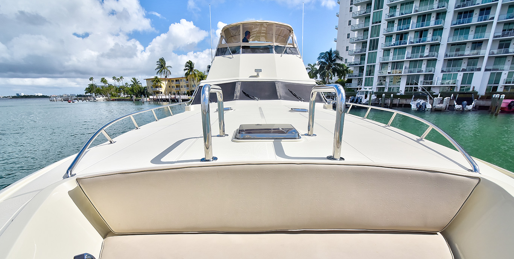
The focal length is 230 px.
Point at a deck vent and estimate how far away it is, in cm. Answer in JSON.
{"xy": [266, 131], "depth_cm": 211.8}
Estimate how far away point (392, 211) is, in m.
1.70
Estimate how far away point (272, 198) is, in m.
1.69
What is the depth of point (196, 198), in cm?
167.5
